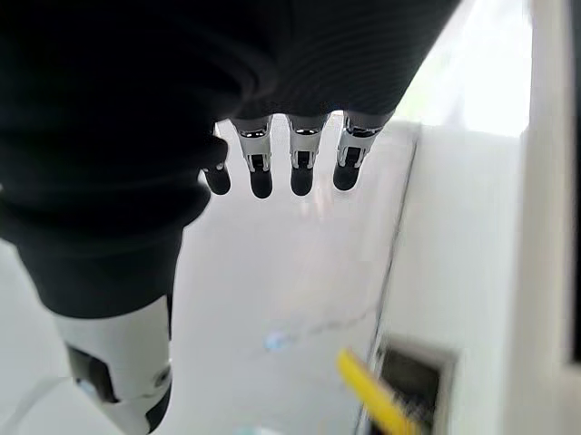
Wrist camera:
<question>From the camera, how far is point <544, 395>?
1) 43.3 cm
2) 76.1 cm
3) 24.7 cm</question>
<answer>3) 24.7 cm</answer>
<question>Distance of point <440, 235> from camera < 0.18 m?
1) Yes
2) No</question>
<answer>2) No</answer>
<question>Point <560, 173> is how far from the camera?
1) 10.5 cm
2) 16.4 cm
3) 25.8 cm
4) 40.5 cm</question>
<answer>3) 25.8 cm</answer>
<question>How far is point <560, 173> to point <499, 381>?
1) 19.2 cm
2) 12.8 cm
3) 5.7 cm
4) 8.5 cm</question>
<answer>1) 19.2 cm</answer>
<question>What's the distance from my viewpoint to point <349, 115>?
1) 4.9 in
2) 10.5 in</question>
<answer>1) 4.9 in</answer>
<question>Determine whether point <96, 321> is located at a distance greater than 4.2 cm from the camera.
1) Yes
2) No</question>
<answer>1) Yes</answer>
